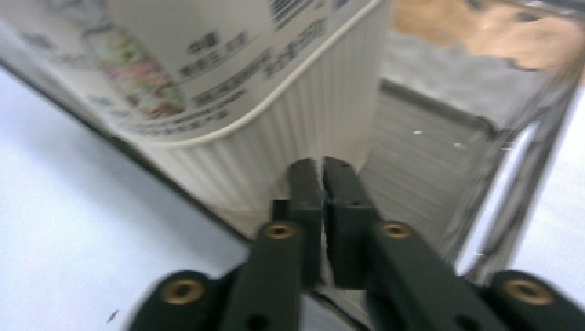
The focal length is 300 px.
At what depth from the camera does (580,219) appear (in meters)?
0.157

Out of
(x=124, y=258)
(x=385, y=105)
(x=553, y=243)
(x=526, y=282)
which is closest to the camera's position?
(x=526, y=282)

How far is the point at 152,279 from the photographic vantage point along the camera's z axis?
170 millimetres

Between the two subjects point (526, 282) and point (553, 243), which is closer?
point (526, 282)

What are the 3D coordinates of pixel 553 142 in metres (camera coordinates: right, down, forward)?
(0.088, -0.008, 0.100)

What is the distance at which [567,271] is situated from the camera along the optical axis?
148 millimetres

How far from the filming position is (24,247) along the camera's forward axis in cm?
18.9

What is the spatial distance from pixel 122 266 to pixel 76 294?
0.093ft

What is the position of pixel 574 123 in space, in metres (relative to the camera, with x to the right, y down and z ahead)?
(0.172, -0.025, 0.182)

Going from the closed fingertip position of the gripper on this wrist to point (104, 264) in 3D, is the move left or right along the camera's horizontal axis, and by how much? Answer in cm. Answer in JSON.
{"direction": "left", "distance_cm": 12.1}

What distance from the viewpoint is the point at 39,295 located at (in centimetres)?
17.4

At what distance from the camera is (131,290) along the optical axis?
169mm

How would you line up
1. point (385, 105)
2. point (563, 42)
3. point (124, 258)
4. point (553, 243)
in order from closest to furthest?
point (563, 42)
point (553, 243)
point (124, 258)
point (385, 105)

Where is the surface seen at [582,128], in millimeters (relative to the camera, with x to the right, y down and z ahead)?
(175, -22, 180)

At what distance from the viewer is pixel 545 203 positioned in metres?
0.163

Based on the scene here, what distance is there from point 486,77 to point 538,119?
0.189 ft

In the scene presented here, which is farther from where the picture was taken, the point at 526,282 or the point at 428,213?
the point at 428,213

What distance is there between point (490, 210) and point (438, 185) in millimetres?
30

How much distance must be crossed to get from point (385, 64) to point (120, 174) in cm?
19.6

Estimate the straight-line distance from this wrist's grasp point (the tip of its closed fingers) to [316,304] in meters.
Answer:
0.077

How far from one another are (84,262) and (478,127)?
25.6 centimetres

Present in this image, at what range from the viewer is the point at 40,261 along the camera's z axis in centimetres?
18.4

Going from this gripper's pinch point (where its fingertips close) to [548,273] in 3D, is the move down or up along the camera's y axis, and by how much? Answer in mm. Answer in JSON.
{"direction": "down", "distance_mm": 48}

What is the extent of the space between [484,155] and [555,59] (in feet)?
0.194

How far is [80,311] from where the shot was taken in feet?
0.549

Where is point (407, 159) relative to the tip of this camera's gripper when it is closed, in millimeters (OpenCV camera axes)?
(62, -10, 72)
